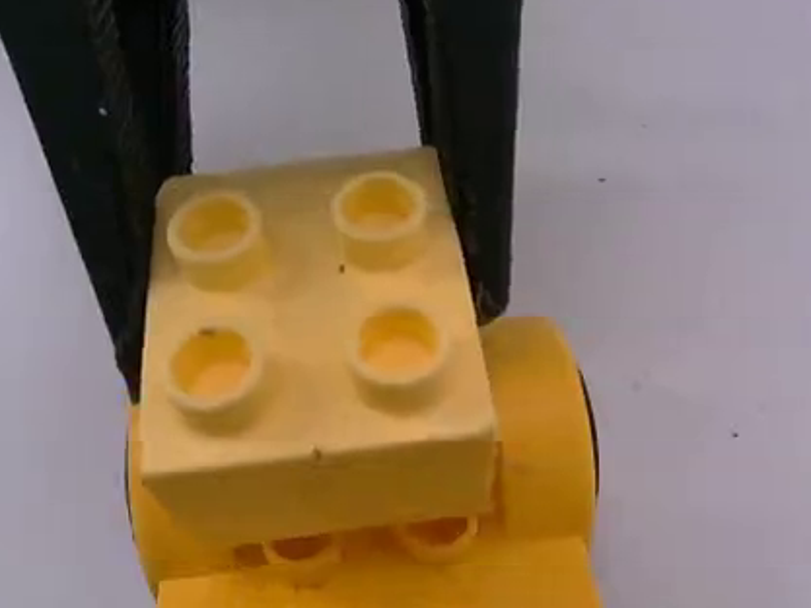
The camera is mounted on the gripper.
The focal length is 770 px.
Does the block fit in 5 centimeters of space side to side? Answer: yes
